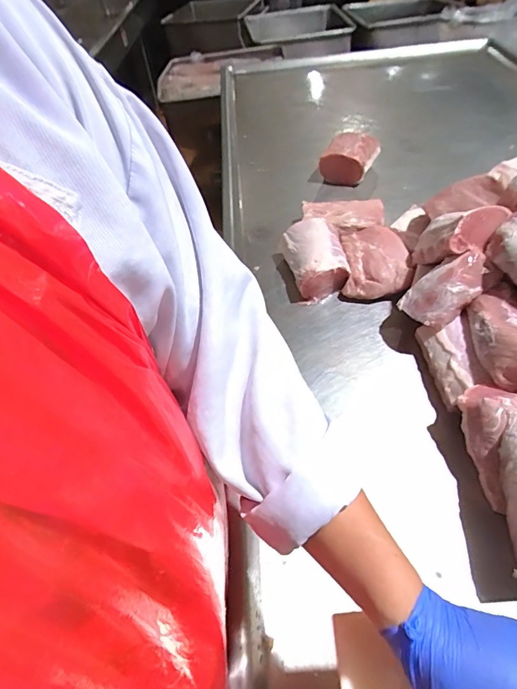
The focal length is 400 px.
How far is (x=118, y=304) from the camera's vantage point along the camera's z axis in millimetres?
200

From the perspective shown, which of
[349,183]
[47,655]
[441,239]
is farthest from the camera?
[349,183]

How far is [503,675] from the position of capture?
0.237 meters

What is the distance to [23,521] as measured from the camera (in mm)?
178

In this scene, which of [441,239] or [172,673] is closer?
[172,673]

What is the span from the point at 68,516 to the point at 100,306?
103 millimetres

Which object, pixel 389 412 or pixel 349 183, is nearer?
pixel 389 412

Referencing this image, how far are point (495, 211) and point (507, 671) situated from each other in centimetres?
64.0

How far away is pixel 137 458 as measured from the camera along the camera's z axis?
224 mm

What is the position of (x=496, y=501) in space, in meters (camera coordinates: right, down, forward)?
(0.311, 0.205, 0.526)

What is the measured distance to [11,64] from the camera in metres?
0.172

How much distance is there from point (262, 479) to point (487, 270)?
1.826ft

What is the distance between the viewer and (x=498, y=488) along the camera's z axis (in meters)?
0.517

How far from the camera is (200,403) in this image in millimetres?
295

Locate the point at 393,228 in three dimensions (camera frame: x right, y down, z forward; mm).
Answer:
(288, -248, 862)

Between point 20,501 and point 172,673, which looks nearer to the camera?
point 20,501

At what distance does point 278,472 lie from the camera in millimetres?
304

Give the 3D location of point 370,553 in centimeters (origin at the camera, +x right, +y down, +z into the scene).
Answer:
(7.8, 14.6, 28.2)

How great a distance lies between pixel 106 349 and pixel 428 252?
675 mm

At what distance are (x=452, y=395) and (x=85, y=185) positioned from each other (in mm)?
580

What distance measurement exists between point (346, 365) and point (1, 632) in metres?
0.598

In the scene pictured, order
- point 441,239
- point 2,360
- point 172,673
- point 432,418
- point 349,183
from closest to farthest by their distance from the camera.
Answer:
point 2,360 < point 172,673 < point 432,418 < point 441,239 < point 349,183

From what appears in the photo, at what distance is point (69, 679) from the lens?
193 millimetres
